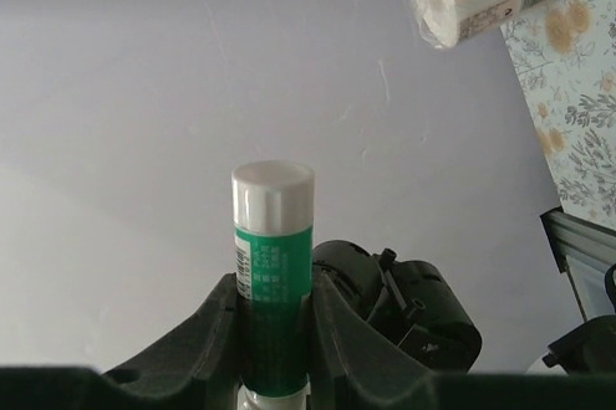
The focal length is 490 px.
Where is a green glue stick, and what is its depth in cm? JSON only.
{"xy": [271, 190], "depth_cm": 10.5}
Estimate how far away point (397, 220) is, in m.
0.70
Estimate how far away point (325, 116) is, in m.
0.68
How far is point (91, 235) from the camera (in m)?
0.73
